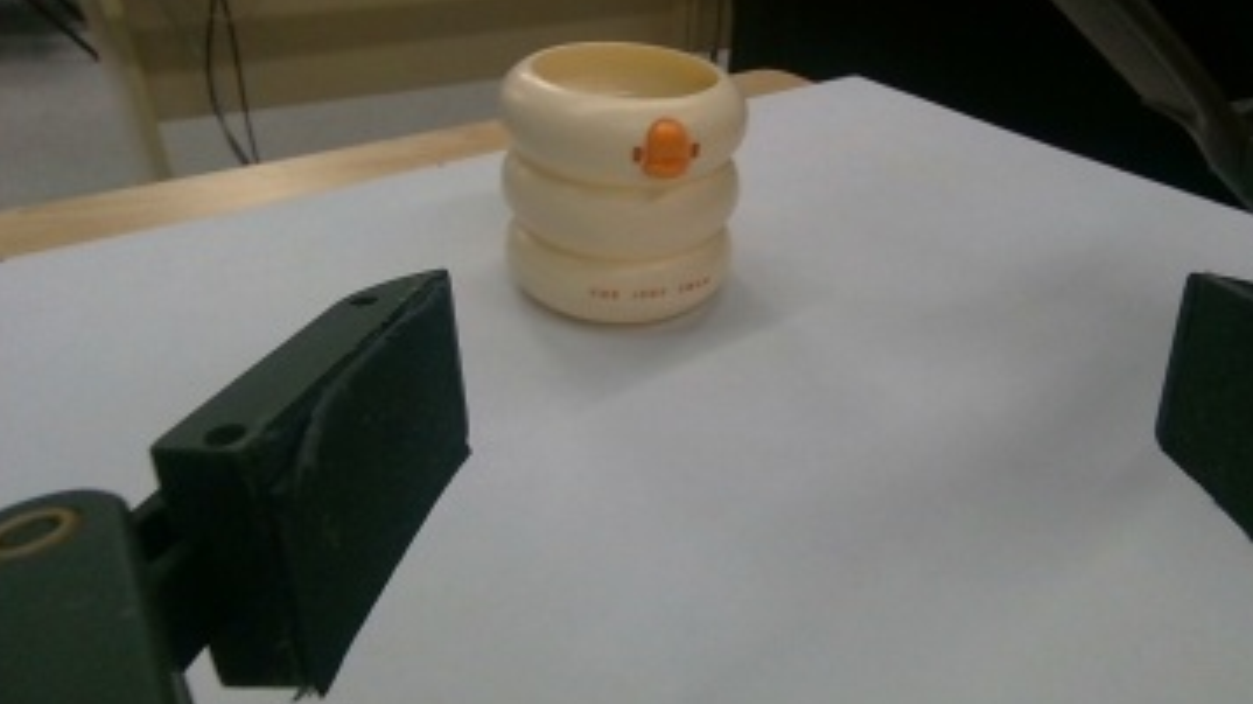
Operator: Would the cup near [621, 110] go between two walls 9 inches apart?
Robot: Yes.
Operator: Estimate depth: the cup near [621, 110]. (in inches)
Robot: 10.9
